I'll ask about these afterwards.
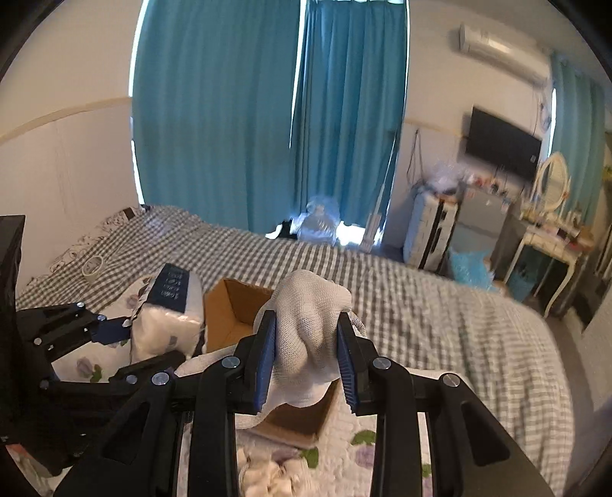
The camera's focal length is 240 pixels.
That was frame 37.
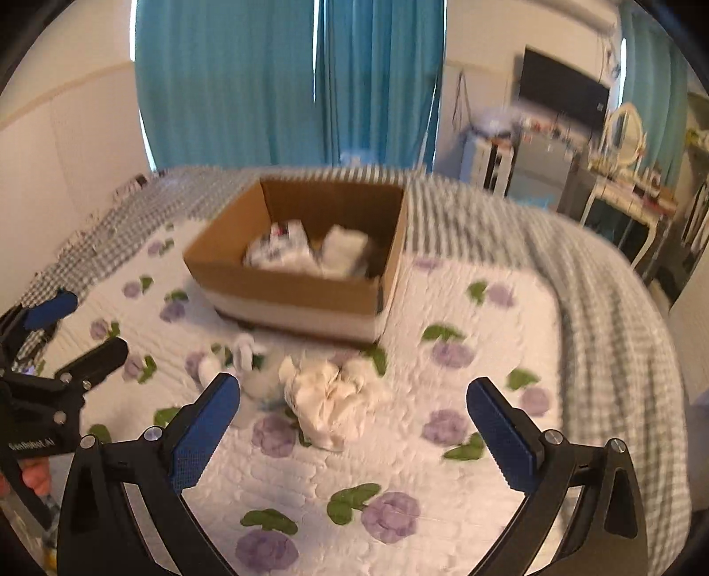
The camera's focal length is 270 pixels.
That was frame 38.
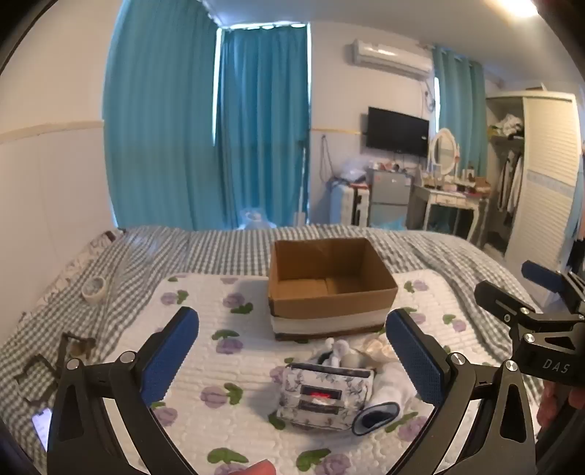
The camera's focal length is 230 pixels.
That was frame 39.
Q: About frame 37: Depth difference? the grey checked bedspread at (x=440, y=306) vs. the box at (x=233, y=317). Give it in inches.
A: Depth difference is 2.5 inches.
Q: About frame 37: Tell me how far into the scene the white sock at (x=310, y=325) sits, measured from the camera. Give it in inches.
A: The depth is 4.5 inches.
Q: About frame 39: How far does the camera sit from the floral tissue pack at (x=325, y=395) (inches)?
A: The camera is 9.0 inches from the floral tissue pack at (x=325, y=395).
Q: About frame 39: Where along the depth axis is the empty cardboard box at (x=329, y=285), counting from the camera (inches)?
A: It's roughly 20.5 inches from the lens.
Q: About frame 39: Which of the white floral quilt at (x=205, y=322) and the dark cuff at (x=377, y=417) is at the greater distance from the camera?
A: The white floral quilt sits farther back.
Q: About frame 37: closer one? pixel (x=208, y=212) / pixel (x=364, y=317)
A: That would be pixel (x=364, y=317).
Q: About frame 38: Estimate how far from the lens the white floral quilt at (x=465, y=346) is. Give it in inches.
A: Estimated at 11.6 inches.
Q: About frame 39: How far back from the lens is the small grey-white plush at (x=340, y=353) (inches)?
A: 12.0 inches, roughly.
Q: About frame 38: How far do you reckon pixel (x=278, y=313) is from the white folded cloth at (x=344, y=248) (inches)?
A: It's about 4.4 inches.
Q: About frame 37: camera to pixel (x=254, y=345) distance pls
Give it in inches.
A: About 3.5 inches from the camera.
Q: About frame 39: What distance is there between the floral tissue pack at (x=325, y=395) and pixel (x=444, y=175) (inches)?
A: Around 102.6 inches, point to point.
